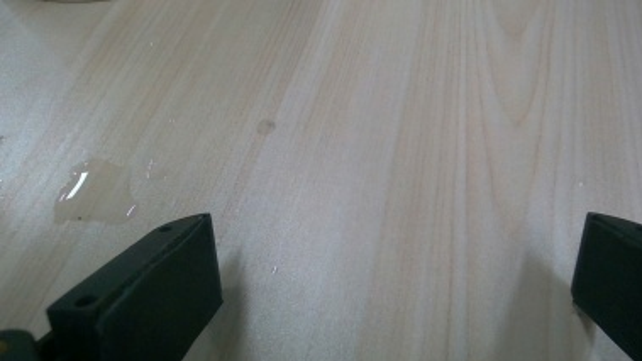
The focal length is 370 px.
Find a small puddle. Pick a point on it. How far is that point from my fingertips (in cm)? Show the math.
Where the fingertips would meet: at (390, 227), depth ~ 11.4 cm
Small puddle: at (92, 192), depth ~ 10.9 cm
Forward = object depth - fingertip depth = 10.9 - 11.4 = -0.5 cm
Right of the fingertips ~ -9.0 cm
Down from the fingertips ~ -1.1 cm
Straight-line distance = sqrt(forward**2 + right**2 + down**2) = sqrt((-0.5)**2 + (-9.0)**2 + (-1.1)**2) = 9.1 cm
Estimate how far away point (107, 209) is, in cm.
10.7
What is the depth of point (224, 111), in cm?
12.4
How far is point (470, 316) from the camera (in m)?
0.09
